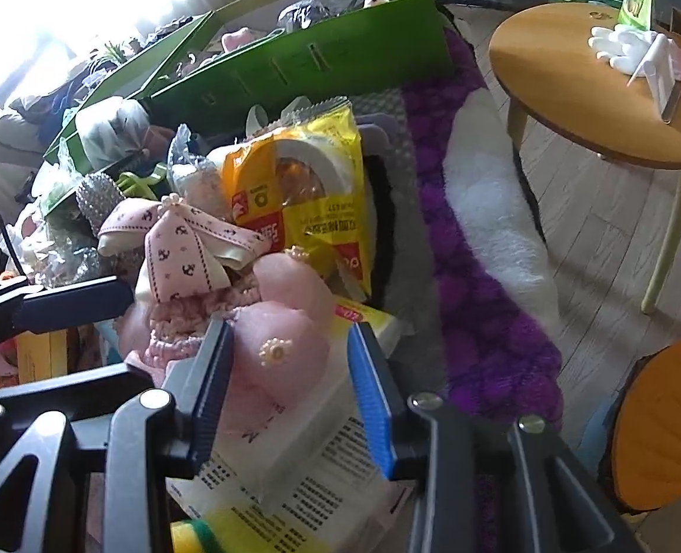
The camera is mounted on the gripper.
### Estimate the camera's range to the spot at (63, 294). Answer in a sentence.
The photo places the spot at (63, 294) at a depth of 4.8 in.

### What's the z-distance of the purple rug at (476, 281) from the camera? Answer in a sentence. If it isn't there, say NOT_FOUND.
The photo places the purple rug at (476, 281) at a depth of 6.1 in.

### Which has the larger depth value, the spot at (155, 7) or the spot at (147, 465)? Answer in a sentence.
Ranking the spot at (155, 7) and the spot at (147, 465) by depth, the farther comes out as the spot at (155, 7).

